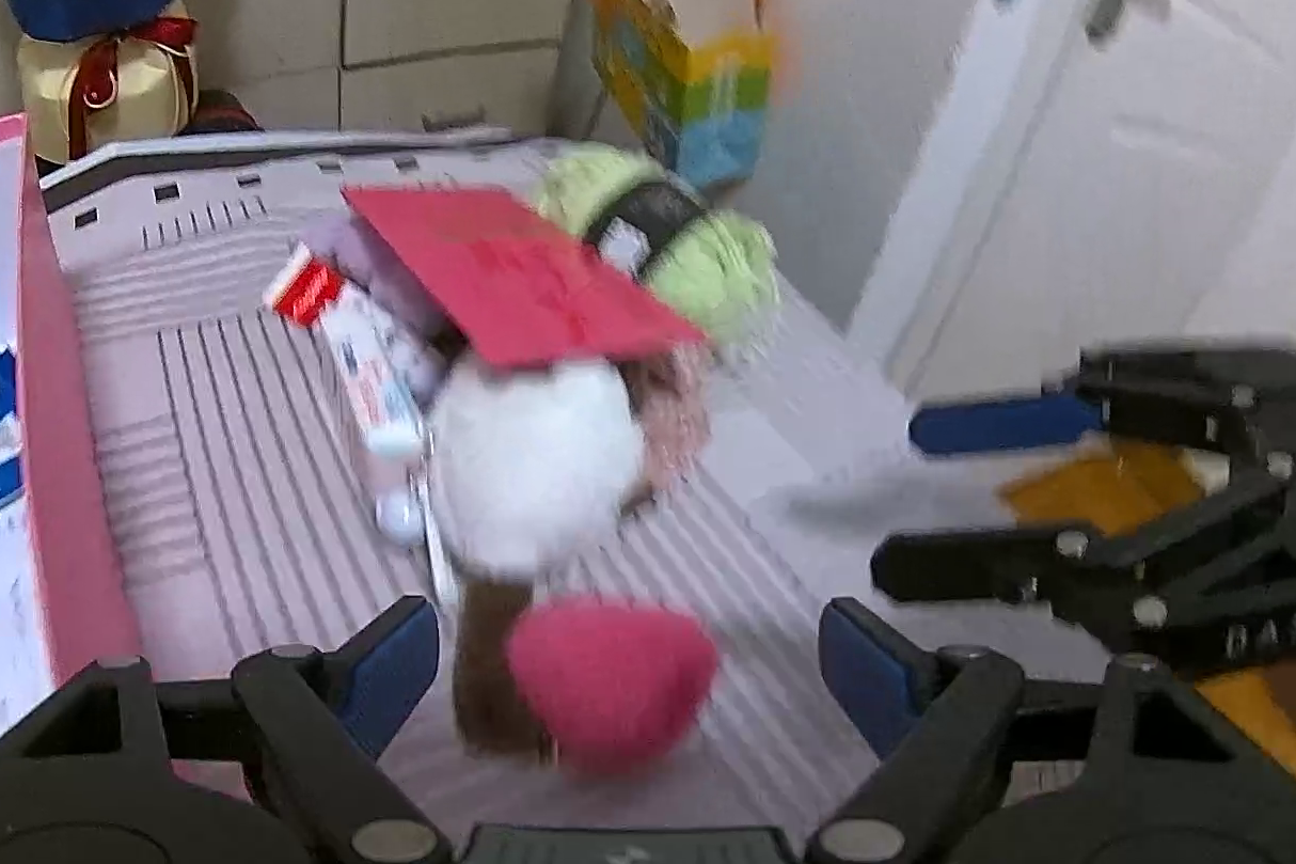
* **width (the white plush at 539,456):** 7 centimeters.
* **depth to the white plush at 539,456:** 24 centimeters.
